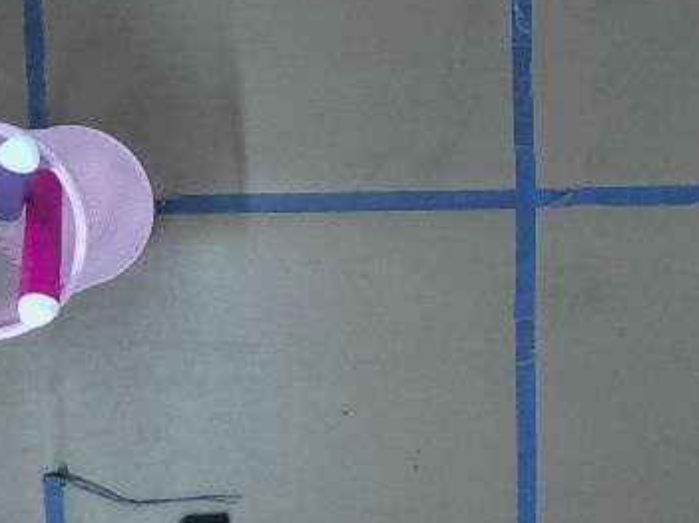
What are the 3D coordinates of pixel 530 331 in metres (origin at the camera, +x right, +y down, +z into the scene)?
(0.092, 0.036, 0.470)

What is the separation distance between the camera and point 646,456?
47.3cm

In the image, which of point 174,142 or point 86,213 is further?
point 174,142

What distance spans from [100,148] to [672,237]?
28.2 centimetres

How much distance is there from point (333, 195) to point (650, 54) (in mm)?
173

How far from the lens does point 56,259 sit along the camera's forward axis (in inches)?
15.55

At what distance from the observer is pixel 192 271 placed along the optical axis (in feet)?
1.588

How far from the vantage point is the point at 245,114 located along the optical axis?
1.536ft

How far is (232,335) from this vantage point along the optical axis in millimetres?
487

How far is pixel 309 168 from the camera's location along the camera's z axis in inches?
18.46

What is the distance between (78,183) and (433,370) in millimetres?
198

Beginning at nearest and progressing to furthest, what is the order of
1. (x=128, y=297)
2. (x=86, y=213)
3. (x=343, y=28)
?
(x=86, y=213) < (x=343, y=28) < (x=128, y=297)

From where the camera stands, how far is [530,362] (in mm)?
472

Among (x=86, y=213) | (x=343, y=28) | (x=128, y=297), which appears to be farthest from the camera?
(x=128, y=297)

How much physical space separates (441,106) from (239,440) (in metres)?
0.201

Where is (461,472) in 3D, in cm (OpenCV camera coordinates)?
(5.8, 10.9, 48.5)

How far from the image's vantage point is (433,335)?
47.5 cm

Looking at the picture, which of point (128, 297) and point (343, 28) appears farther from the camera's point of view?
point (128, 297)

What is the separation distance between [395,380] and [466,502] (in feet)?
0.243

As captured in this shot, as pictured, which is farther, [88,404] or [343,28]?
[88,404]

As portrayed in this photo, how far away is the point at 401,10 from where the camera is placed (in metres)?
0.451

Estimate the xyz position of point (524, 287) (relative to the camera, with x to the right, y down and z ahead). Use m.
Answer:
(0.089, 0.013, 0.466)

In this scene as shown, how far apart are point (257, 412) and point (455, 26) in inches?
8.72
